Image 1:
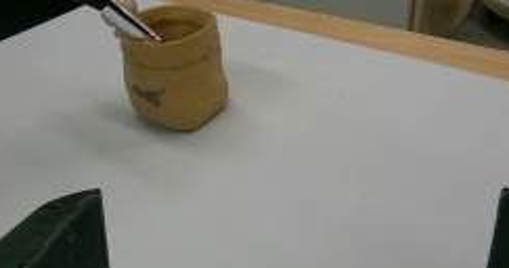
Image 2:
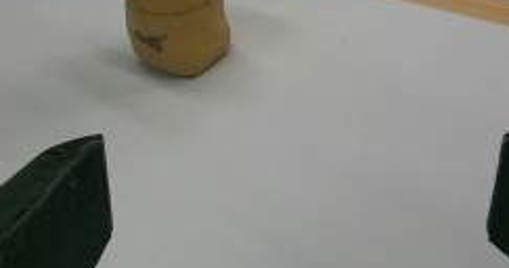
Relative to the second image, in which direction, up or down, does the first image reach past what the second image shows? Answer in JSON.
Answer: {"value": "up"}
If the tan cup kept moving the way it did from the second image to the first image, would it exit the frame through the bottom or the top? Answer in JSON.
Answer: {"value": "the bottom"}
